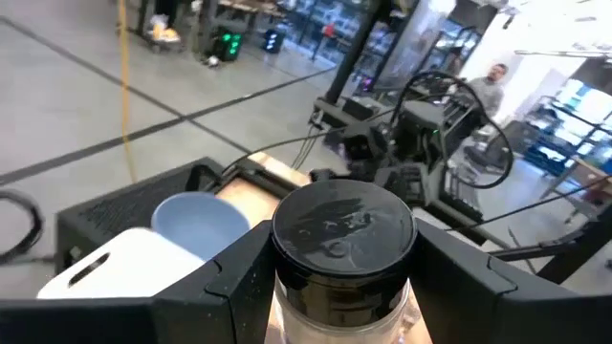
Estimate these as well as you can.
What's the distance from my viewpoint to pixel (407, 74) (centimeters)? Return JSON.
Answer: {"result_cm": 129.8}
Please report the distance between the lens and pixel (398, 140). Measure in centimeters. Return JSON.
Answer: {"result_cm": 45.9}
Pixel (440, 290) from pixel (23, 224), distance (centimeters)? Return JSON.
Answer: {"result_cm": 174.6}
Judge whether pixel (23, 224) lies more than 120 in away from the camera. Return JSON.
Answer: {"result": false}
